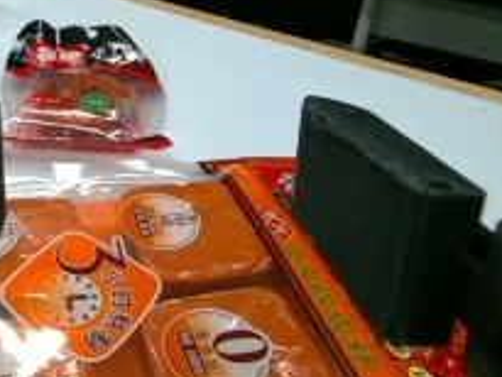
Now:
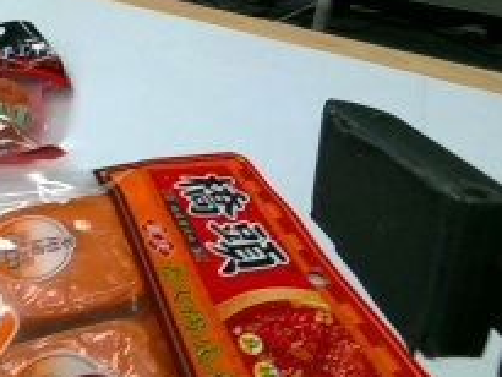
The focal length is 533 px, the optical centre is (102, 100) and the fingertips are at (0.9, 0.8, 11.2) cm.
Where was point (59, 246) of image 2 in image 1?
[186, 221]
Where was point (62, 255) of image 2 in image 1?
[190, 230]
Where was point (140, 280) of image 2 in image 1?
[268, 256]
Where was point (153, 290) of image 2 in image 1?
[282, 266]
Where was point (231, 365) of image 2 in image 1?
[364, 337]
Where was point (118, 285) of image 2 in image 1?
[248, 259]
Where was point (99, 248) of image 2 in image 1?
[224, 226]
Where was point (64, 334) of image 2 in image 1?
[206, 295]
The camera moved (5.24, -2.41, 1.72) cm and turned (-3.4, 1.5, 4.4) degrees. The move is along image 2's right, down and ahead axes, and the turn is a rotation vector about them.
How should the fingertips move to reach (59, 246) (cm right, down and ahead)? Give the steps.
In image 1: (186, 221)
Lens distortion: small
Corrected for the turn = (186, 221) rotated by (3.4, -1.5, -4.4) degrees = (179, 182)
Parallax in x = 179 - 59 = 120 px
Pixels from centre = 179 - 102 = 77 px
Depth = (focal length · move right - pixels from centre · move ahead) / parallax = (533 · 5.24 - 77 · 1.72) / 120 = (2792.92 - 132.44) / 120 = 2660.48 / 120 = 22.2 cm
Right of the camera = (x - centre x) · depth / focal length = (59 - 102) · 22.2 / 533 = -1.8 cm
Down from the camera = (y - centre y) · depth / focal length = (246 - 100) · 22.2 / 533 = 6.1 cm
From the fingertips = (right, down, depth) - fingertips = (-1.8, 6.1, 22.2) - (0.9, 0.8, 11.2) = (-2.7, 5.3, 11.0) cm
Between the fingers? no
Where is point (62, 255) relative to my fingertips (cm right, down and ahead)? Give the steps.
In image 1: (190, 230)
Lens distortion: small
Corrected for the turn = (190, 230) rotated by (3.4, -1.5, -4.4) degrees = (183, 190)
Parallax in x = 183 - 62 = 121 px
Pixels from centre = 183 - 102 = 81 px
Depth = (focal length · move right - pixels from centre · move ahead) / parallax = (533 · 5.24 - 81 · 1.72) / 121 = (2792.92 - 139.32) / 121 = 2653.6 / 121 = 21.9 cm
Right of the camera = (x - centre x) · depth / focal length = (62 - 102) · 21.9 / 533 = -1.6 cm
Down from the camera = (y - centre y) · depth / focal length = (255 - 100) · 21.9 / 533 = 6.4 cm
From the fingertips = (right, down, depth) - fingertips = (-1.6, 6.4, 21.9) - (0.9, 0.8, 11.2) = (-2.5, 5.6, 10.7) cm
Between the fingers? no
